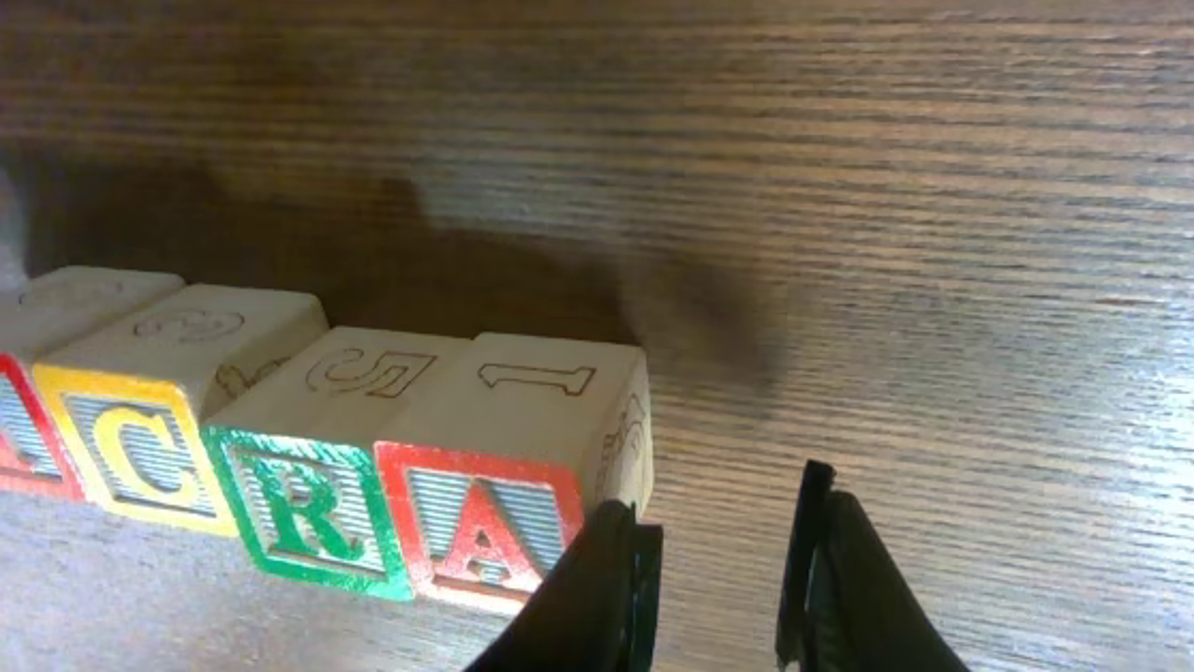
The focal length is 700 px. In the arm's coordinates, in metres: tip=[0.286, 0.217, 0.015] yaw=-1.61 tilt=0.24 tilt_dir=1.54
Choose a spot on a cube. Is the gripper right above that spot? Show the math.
Cube: pixel (140, 379)
Going straight down, the gripper lands at: (713, 432)
Gap right in the picture ≈ -0.080 m
Gap up in the picture ≈ 0.017 m
Picture right, in the arm's axes = (cos(yaw), sin(yaw)) = (cos(-1.61), sin(-1.61)) = (-0.039, -0.999)
Picture up, in the arm's axes = (-sin(yaw), cos(yaw)) = (0.999, -0.039)
Move = gap right * picture right + gap up * picture up = -0.080 * (-0.039, -0.999) + 0.017 * (0.999, -0.039) = (0.020, 0.079) m
Target = tip + move = (0.286, 0.217) + (0.020, 0.079) = (0.306, 0.296) m
Length of the move = sqrt(0.020^2 + 0.079^2) = 0.081 m
Lined up (within 0.02 m)? 0.081 >= 0.02, so no
